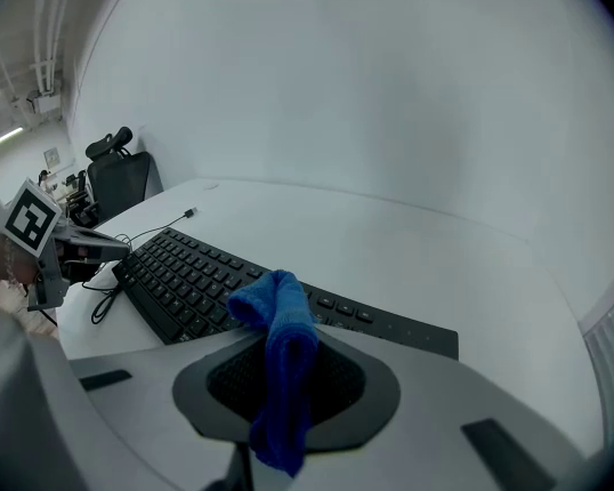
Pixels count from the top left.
<question>what is distance of the spot at (290, 300) to the camera
Answer in cm.</question>
<answer>Roughly 10.5 cm.</answer>
<question>Is it the cloth at (281, 339) or the keyboard at (193, 275) that's closer to the camera?</question>
<answer>The cloth is in front.</answer>
<question>Camera-to-spot at (182, 178) range? Answer in cm.</question>
<answer>That's 66.0 cm.</answer>
<question>Estimate the camera's range to the spot at (382, 304). Answer in cm.</question>
<answer>18.8 cm.</answer>
<question>Need to know the nearer one: the spot at (178, 151) or the spot at (265, 137).</question>
<answer>Closer: the spot at (265, 137)</answer>
